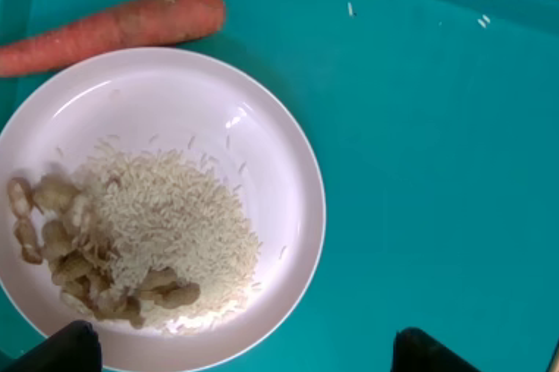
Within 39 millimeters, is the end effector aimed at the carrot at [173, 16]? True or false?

False.

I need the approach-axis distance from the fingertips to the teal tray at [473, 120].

About 203 millimeters.

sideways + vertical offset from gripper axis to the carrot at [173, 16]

36 millimeters to the left, 41 millimeters up.

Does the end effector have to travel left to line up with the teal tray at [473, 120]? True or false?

False.

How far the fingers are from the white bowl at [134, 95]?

About 191 millimeters.

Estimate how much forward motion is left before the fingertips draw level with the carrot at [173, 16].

About 174 millimeters.

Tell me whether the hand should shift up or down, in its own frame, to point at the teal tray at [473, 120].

Down.

